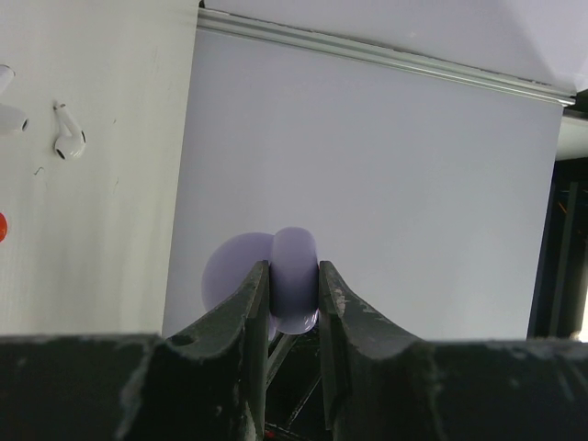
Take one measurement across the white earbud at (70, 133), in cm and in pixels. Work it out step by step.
True size ≈ 2.7 cm
Edges: (70, 113), (70, 159)
Apparent size = 159 - 113 = 46 px
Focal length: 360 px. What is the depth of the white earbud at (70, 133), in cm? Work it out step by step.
Depth = focal length · true size / apparent size = 360 · 2.7 / 46 = 21.1 cm
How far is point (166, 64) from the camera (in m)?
0.476
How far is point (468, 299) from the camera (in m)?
0.887
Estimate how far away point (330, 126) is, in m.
0.800
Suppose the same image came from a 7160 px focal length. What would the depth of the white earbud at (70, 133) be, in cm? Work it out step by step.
Depth = focal length · true size / apparent size = 7160 · 2.7 / 46 = 420.3 cm
